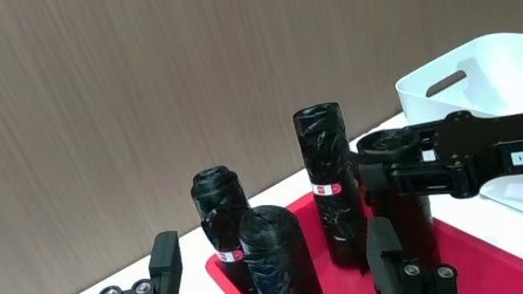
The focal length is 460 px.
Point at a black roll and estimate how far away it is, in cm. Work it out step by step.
Pixel: (277, 255)
Edge pixels: (255, 284), (312, 264)
Size in the image = sqrt((312 - 255)**2 + (284 - 264)**2) = 60 px
Physical size ~ 4.1 cm
Distance from the camera = focal length * physical size / size in the image = 460 * 4.1 / 60 = 31.4 cm
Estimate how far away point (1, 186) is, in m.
0.495
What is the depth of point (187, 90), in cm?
57.0
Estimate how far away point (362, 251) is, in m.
0.448
